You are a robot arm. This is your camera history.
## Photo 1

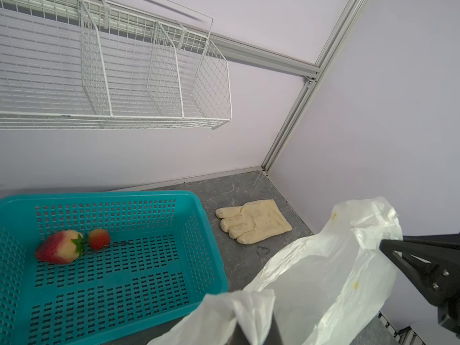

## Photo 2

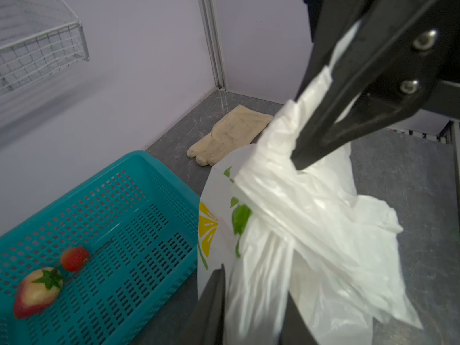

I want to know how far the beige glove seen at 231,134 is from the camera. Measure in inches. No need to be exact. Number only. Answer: 22
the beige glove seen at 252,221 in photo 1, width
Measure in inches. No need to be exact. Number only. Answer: 5
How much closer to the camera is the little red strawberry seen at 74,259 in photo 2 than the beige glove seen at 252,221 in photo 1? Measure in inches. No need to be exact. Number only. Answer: 15
